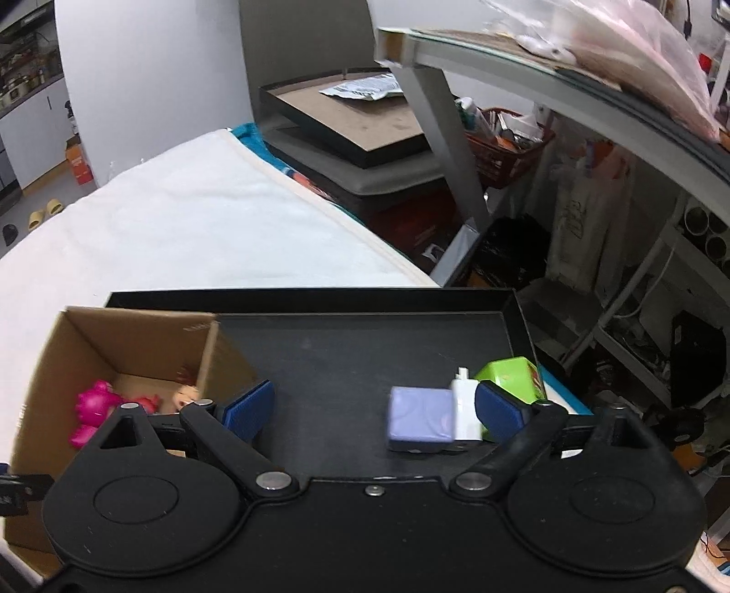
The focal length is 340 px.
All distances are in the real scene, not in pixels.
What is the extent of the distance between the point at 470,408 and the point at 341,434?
0.10m

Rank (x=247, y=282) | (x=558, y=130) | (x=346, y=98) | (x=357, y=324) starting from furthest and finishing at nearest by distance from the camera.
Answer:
(x=346, y=98) > (x=558, y=130) > (x=247, y=282) > (x=357, y=324)

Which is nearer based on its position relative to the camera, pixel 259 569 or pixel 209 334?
pixel 259 569

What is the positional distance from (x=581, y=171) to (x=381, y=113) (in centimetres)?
42.0

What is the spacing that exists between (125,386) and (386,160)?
19.45 inches

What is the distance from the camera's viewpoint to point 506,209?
693mm

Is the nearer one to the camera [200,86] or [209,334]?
[209,334]

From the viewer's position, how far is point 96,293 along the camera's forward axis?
0.32 meters

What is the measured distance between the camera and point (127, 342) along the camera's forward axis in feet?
0.68

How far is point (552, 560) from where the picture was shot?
1.32 inches

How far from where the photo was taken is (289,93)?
0.64 meters

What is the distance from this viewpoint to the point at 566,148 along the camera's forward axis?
1.651ft

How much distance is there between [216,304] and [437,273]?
482 millimetres

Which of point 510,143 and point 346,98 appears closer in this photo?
point 510,143

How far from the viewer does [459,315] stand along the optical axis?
0.31 metres

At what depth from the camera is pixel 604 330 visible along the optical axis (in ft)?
1.72

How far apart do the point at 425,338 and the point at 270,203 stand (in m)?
0.28

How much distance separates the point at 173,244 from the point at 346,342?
271 millimetres

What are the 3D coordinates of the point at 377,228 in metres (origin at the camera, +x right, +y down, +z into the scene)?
(0.004, -0.132, 0.615)

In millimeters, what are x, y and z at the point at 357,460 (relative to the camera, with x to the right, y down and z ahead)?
(-13, 116, 229)

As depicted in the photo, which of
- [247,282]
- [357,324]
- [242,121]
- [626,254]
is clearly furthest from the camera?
[242,121]

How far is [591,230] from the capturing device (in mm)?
464

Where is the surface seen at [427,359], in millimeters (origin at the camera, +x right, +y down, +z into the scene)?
(45, 50, 284)
